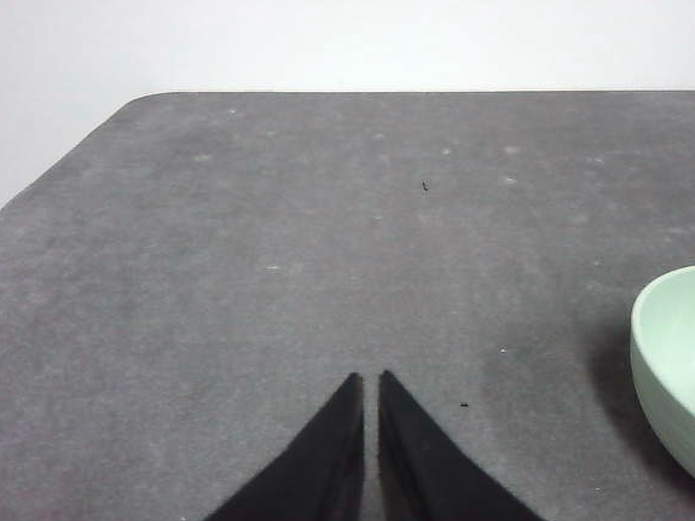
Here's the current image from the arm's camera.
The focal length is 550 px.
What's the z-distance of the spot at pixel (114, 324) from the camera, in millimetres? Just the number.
332
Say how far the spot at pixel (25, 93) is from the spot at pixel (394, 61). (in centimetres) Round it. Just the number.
46
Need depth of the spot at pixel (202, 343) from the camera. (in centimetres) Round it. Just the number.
31
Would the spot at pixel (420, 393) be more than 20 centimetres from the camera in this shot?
yes
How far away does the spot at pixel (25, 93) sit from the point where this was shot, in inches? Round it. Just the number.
28
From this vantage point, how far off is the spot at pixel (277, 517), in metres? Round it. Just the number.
0.07
